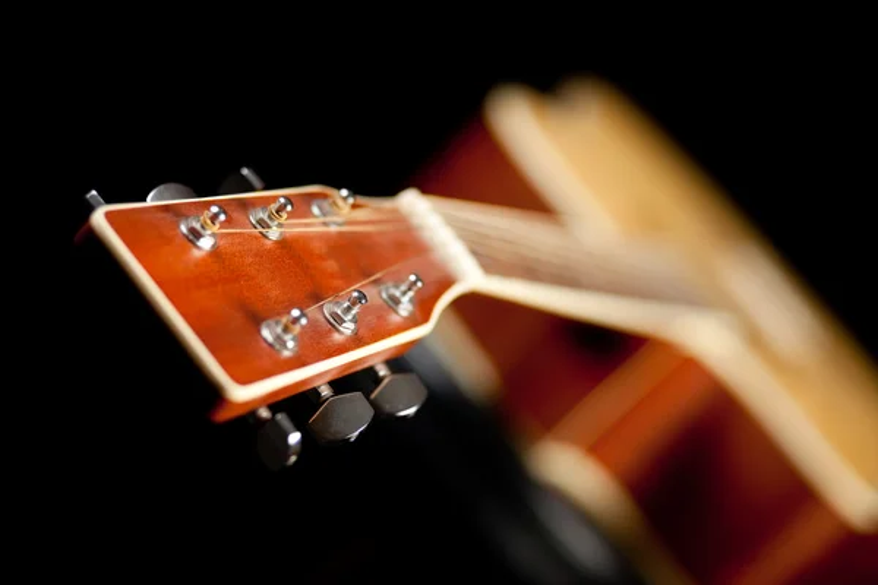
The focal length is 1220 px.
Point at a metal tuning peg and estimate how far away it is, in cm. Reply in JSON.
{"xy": [338, 416], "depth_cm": 38.2}
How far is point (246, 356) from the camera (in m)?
0.365
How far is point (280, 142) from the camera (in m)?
0.773
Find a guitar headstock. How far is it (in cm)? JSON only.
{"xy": [286, 282], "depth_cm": 39.8}
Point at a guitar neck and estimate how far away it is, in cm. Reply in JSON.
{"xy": [578, 269], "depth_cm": 62.3}
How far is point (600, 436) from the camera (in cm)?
71.4
